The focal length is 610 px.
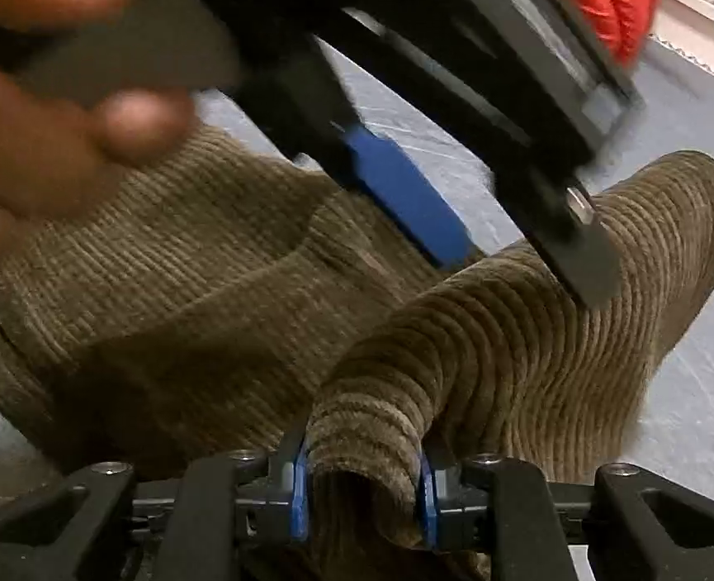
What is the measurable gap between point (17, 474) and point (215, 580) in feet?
0.845

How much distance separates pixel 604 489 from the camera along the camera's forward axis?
87 millimetres

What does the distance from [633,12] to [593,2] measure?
6.9 centimetres

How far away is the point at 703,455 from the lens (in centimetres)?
38.5

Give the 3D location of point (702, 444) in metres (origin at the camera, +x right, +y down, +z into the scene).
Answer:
(0.252, 0.113, 0.393)

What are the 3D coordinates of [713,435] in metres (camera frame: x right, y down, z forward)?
(0.267, 0.109, 0.400)

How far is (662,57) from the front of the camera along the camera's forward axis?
1188 mm

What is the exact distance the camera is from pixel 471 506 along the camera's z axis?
9.2 centimetres

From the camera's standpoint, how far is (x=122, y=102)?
4.31 inches

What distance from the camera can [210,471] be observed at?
9.4 centimetres

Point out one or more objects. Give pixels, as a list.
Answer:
- pants (537, 325)

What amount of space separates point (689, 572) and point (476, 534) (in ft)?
0.125

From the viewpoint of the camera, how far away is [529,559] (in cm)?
6.8

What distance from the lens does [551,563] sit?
0.219 ft
